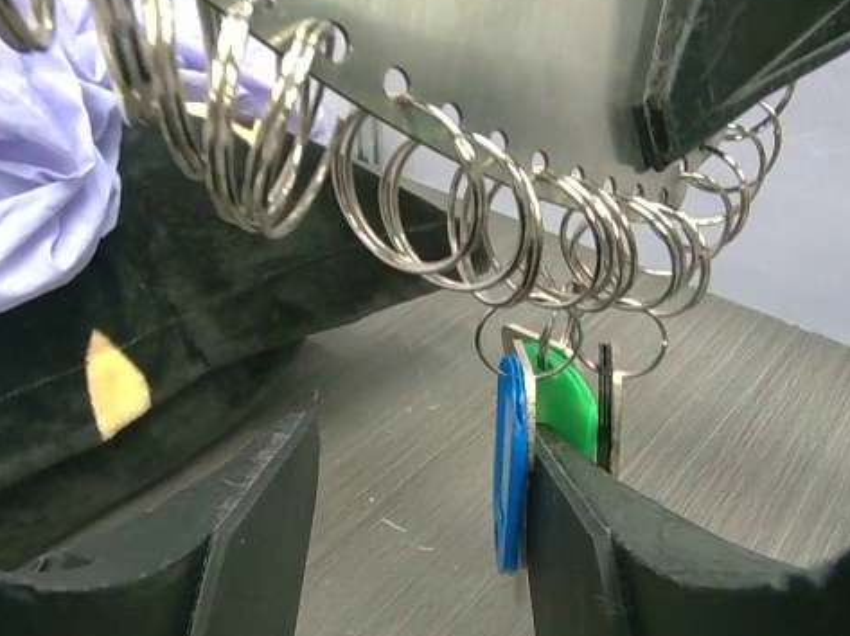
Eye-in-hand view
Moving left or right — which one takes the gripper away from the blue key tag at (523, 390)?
left

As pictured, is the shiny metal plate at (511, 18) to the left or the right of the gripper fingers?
right

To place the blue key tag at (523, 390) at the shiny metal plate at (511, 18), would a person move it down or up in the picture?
up

